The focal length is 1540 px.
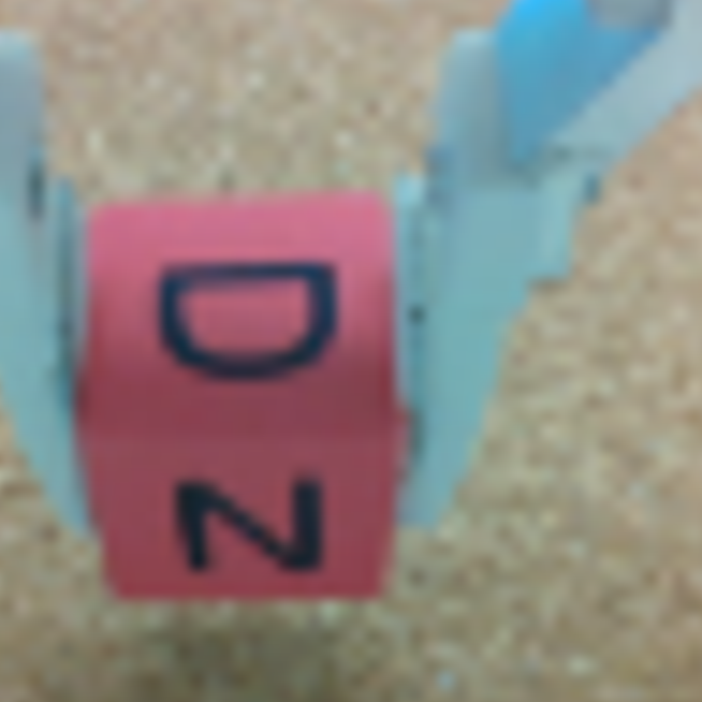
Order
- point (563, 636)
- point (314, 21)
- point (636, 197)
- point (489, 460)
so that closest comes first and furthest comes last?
point (563, 636) < point (489, 460) < point (636, 197) < point (314, 21)

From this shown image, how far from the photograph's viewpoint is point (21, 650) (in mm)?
232

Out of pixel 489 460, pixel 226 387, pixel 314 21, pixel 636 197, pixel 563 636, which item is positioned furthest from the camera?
pixel 314 21

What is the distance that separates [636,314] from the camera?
28.3cm

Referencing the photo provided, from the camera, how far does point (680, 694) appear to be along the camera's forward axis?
0.767 ft

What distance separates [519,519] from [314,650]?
4.2 centimetres

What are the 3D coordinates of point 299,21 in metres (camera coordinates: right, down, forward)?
(-0.011, -0.070, 0.332)

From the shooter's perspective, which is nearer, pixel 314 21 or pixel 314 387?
pixel 314 387

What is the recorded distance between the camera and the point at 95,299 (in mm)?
170

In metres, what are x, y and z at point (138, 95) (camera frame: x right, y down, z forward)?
(-0.043, -0.052, 0.315)

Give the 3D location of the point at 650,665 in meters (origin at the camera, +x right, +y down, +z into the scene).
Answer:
(0.046, 0.049, 0.237)

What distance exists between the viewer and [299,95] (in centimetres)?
31.7

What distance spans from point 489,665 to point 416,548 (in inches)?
0.93

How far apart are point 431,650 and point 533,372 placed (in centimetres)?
5.9

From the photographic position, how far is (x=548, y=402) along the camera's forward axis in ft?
0.881

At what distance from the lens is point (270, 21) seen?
1.089 ft

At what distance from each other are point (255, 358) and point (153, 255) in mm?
18

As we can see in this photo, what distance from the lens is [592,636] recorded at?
0.239 metres

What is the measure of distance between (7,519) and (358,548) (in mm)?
80

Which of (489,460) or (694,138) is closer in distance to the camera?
(489,460)

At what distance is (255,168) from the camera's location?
303 millimetres

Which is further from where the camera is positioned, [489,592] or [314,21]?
[314,21]
